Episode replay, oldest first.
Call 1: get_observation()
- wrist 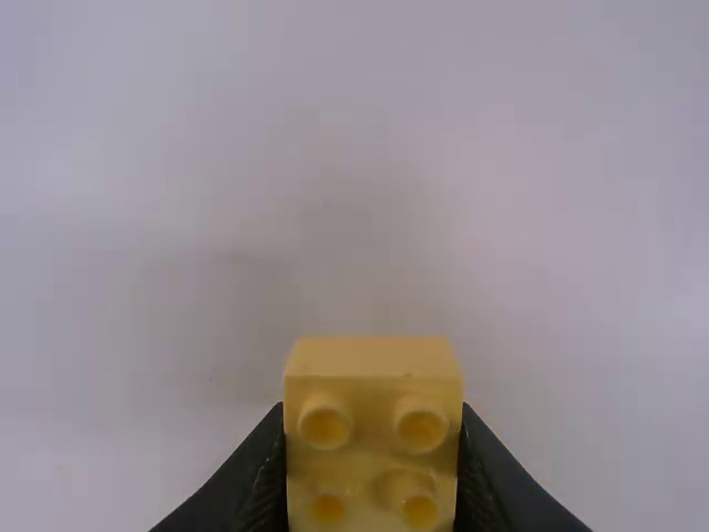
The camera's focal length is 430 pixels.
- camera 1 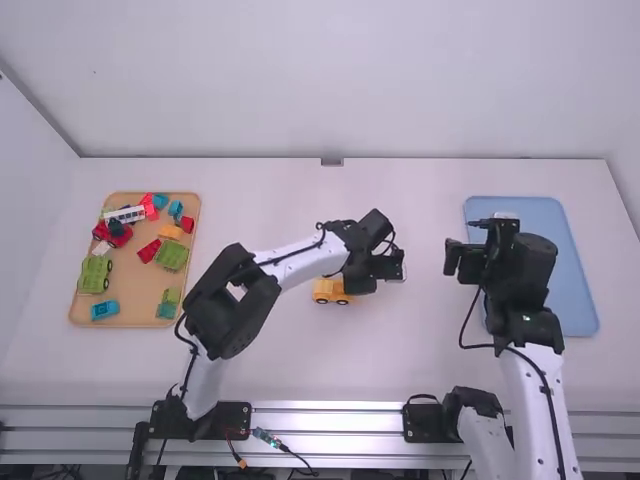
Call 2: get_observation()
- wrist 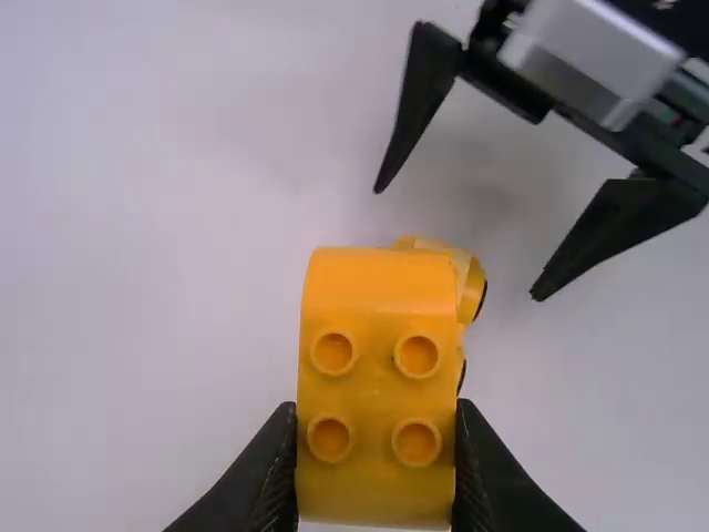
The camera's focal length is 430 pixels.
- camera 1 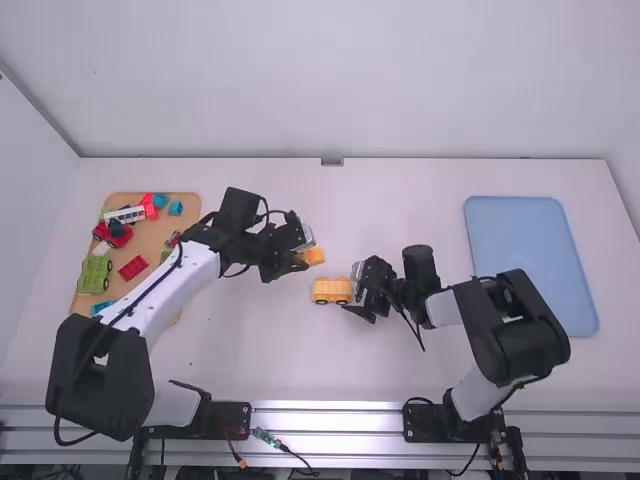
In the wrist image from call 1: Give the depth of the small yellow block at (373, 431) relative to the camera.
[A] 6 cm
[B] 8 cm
B

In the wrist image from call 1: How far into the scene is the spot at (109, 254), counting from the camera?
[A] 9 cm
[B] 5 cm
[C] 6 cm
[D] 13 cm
D

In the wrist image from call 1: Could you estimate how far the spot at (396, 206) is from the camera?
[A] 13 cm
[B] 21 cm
A

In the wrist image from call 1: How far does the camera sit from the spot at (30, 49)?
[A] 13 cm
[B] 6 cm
A

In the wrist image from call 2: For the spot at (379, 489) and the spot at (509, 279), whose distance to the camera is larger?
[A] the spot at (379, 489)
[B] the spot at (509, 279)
B

